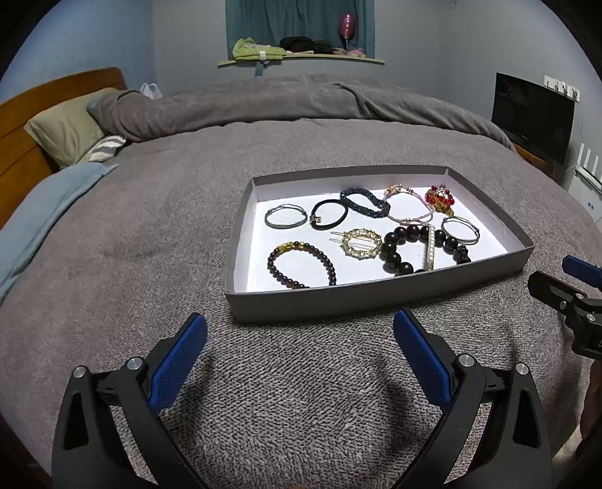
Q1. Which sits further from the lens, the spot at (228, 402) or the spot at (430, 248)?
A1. Looks like the spot at (430, 248).

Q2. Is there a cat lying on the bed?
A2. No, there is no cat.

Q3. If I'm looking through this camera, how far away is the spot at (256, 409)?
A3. 4.1 inches from the camera.

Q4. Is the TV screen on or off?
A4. The TV screen is dark and appears to be off.

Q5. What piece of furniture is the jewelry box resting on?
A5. The jewelry box is resting on the bed.

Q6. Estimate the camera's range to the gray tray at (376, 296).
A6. Estimated at 5.7 inches.

